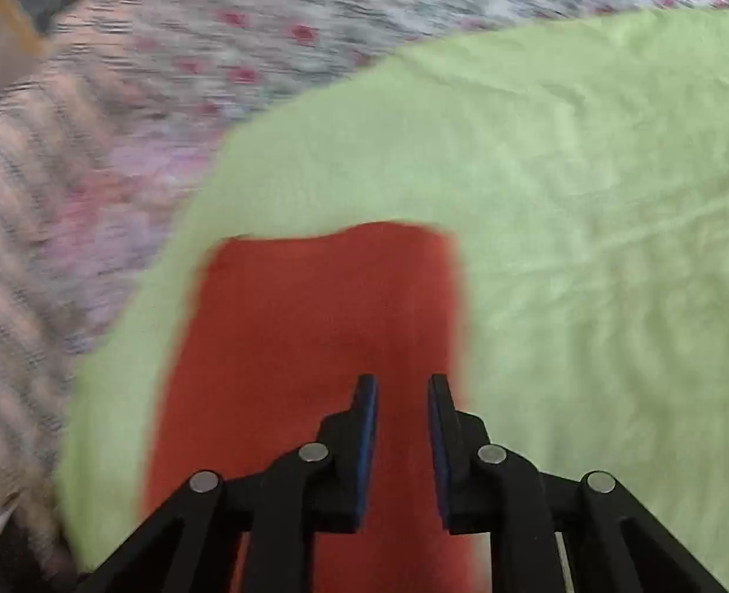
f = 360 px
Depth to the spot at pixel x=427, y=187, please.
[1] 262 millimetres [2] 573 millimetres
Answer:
1
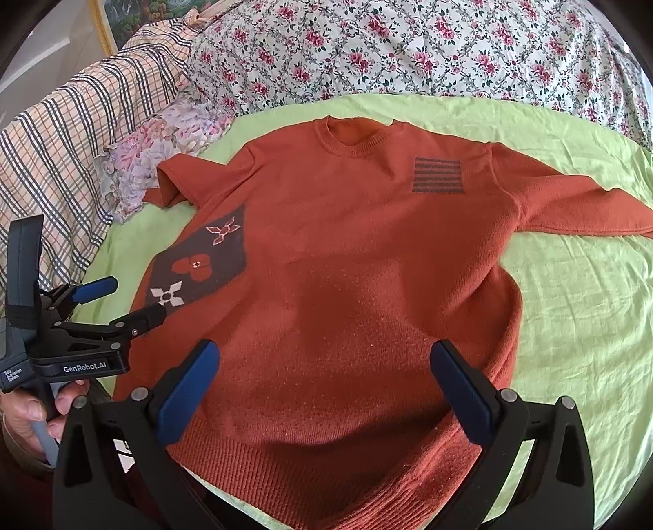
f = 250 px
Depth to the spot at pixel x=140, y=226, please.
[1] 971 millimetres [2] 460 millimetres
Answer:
2
